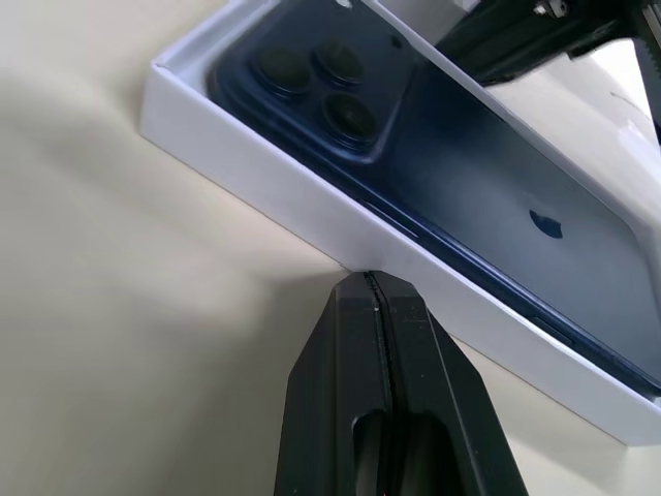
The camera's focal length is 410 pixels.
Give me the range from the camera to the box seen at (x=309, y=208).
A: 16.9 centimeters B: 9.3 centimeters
B: 9.3 centimeters
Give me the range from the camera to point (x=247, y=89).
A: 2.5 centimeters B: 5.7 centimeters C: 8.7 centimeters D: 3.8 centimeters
C: 8.7 centimeters
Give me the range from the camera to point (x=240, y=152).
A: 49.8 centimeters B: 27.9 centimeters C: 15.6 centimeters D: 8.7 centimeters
D: 8.7 centimeters
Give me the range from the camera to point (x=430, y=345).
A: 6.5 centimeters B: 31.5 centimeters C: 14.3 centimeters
A: 6.5 centimeters
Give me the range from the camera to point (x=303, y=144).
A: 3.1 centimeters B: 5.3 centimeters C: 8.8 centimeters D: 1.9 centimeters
C: 8.8 centimeters
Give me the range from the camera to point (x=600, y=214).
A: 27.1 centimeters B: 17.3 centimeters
B: 17.3 centimeters
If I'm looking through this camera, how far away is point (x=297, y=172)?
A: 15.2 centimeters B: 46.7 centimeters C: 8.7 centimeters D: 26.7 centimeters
C: 8.7 centimeters
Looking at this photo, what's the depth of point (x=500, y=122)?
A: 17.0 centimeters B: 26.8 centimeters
A: 17.0 centimeters
